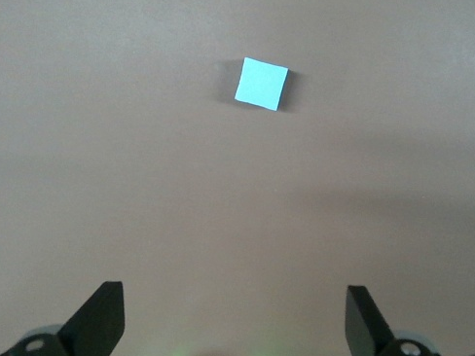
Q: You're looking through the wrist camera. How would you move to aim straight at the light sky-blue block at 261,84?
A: 1.3 centimetres to the right, 13.9 centimetres up
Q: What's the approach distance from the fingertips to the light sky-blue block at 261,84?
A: about 35.9 centimetres
